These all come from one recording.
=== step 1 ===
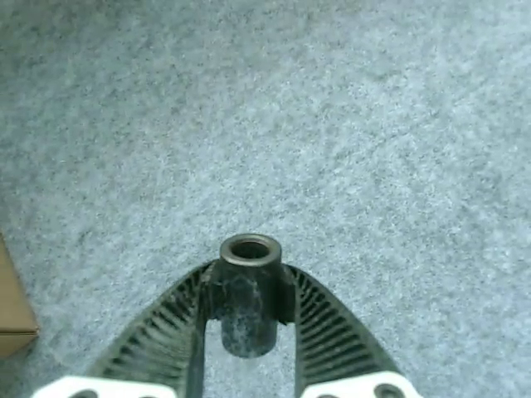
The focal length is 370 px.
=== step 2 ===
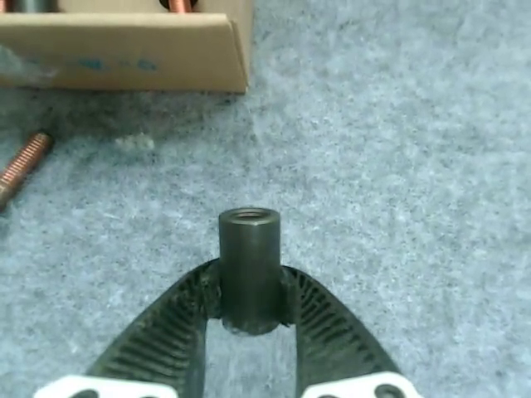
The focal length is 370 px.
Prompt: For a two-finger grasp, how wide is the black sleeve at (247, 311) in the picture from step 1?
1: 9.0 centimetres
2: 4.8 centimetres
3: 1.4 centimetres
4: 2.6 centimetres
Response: 4

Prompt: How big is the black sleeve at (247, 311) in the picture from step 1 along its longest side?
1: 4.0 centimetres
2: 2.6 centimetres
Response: 1

